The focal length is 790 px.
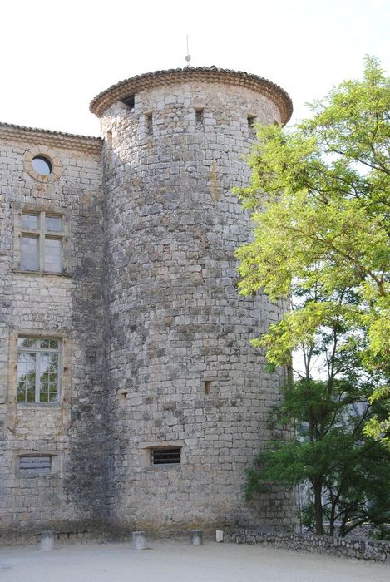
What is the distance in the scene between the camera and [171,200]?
17844mm

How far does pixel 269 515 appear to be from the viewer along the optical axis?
1644cm

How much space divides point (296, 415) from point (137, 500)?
3.86 meters

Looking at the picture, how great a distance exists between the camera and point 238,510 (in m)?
16.1

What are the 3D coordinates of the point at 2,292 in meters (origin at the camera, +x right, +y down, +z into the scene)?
(-4.39, 0.03, 17.86)

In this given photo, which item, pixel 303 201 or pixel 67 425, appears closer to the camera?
pixel 303 201

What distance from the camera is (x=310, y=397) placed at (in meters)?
15.5

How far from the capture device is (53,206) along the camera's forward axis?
1889 cm

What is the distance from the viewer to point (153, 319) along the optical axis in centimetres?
1730

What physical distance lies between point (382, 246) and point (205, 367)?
237 inches

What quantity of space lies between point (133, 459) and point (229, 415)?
2.30 meters

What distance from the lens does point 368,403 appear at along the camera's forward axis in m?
14.8

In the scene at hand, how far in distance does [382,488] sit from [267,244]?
5517mm

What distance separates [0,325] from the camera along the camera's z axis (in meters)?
17.6

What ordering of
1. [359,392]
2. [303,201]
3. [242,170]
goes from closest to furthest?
[303,201]
[359,392]
[242,170]

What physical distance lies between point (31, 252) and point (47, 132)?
2945mm

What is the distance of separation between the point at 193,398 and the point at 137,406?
130 centimetres

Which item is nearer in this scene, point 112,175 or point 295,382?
point 295,382

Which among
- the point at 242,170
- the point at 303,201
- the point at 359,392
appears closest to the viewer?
the point at 303,201

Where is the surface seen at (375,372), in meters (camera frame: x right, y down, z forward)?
(3.21, 1.45, 13.95)

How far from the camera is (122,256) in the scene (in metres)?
18.2

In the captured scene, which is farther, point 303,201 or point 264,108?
point 264,108

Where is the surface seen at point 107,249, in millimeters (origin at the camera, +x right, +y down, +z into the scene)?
(-2089, -1005, 18797)
